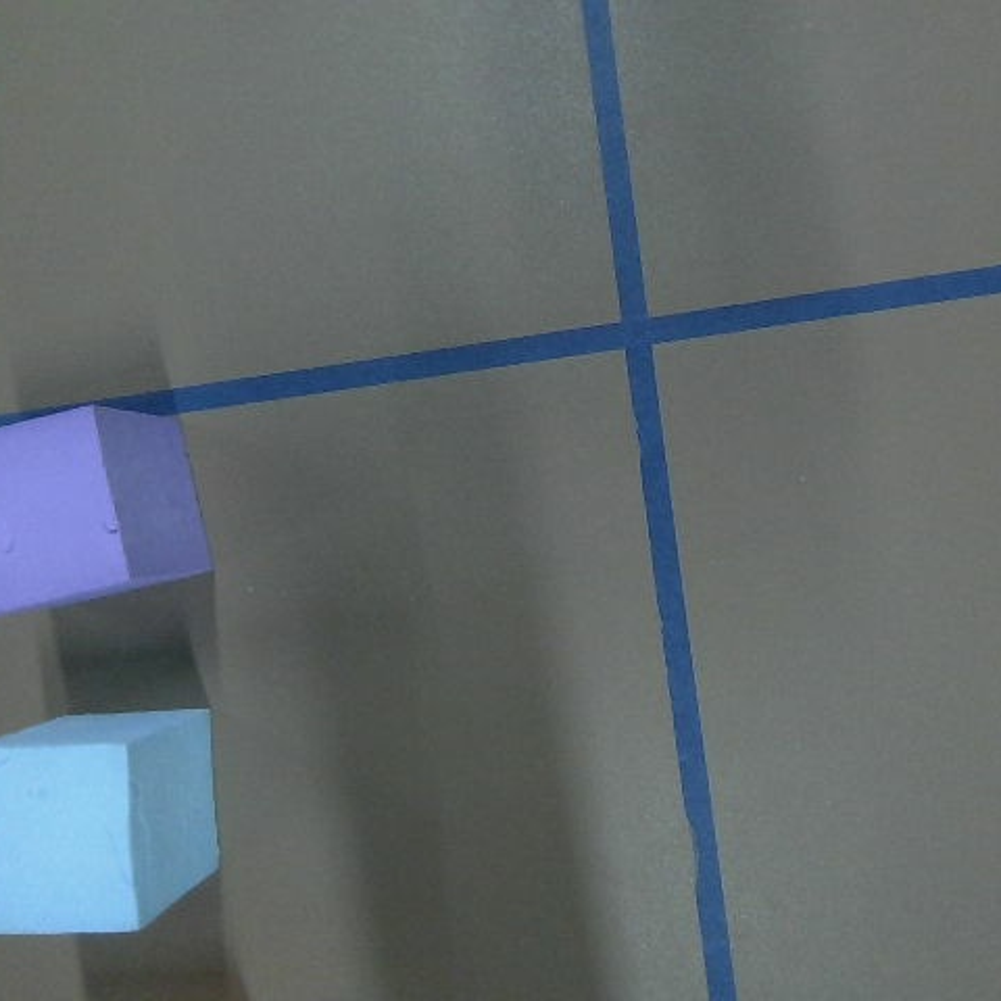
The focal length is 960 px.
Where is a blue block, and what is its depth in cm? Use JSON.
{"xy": [88, 814], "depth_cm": 31.4}
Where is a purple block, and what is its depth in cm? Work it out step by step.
Location: (69, 505)
Edges: (47, 417), (87, 596)
Apparent size = sqrt((87 - 47)^2 + (596 - 417)^2) = 183 px
Real size: about 6.1 cm
Depth = focal length * real size / apparent size = 960 * 6.1 / 183 = 32.0 cm
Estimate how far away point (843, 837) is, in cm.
35.6
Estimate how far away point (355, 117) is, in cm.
37.2
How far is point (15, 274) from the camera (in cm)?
38.1
